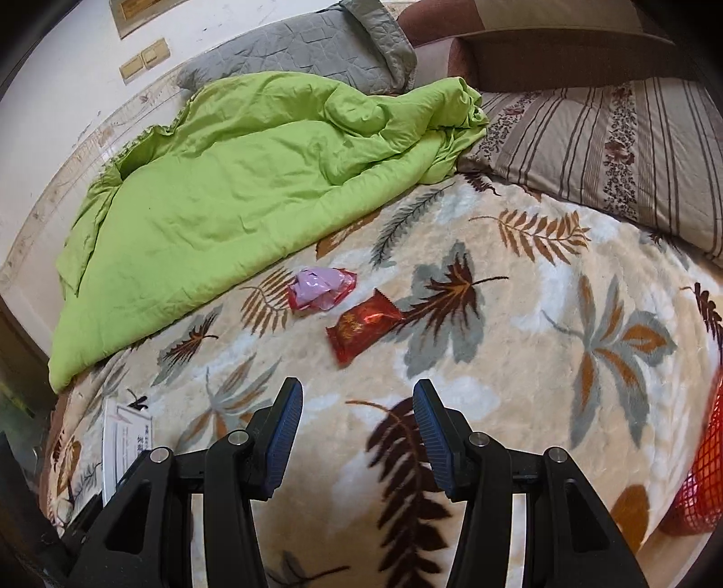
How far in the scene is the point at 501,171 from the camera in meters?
0.393

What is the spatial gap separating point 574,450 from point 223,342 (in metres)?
0.397

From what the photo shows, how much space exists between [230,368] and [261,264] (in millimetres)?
197

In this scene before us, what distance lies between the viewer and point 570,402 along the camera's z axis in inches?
5.87

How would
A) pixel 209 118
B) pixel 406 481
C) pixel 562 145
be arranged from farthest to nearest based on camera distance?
pixel 209 118 → pixel 562 145 → pixel 406 481

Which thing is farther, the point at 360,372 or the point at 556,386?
the point at 360,372

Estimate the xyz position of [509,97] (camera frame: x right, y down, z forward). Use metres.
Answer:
(0.367, -0.518, 0.437)

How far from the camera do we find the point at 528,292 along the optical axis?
238 millimetres

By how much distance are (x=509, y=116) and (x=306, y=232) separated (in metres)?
0.485

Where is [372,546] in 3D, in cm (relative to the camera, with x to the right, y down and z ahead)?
(1.0, 15.0, 13.2)

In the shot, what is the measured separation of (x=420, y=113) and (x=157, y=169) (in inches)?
24.84

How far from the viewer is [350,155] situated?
472 millimetres

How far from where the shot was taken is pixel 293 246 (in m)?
0.439

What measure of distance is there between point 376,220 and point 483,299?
0.833 ft

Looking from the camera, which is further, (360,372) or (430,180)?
(430,180)

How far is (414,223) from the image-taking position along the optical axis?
15.77 inches

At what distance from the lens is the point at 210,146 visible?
51.8 cm

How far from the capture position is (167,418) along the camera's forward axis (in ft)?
0.908

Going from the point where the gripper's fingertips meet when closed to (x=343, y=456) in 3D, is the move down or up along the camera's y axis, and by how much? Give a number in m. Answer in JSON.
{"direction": "down", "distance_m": 0.072}

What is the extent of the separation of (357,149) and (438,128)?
0.175 m

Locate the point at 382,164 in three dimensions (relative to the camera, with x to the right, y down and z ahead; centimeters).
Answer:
(4.7, -27.5, 46.3)

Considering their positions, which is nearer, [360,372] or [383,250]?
[360,372]

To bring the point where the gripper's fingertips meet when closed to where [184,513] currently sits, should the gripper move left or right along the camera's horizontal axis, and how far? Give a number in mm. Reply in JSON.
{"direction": "left", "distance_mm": 50}

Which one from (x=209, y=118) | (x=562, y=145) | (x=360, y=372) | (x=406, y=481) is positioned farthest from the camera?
(x=209, y=118)

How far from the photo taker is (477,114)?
0.394 metres

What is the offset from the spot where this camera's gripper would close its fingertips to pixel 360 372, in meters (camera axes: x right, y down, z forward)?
(0.003, 0.017, 0.120)

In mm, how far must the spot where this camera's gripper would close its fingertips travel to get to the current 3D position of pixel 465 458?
66
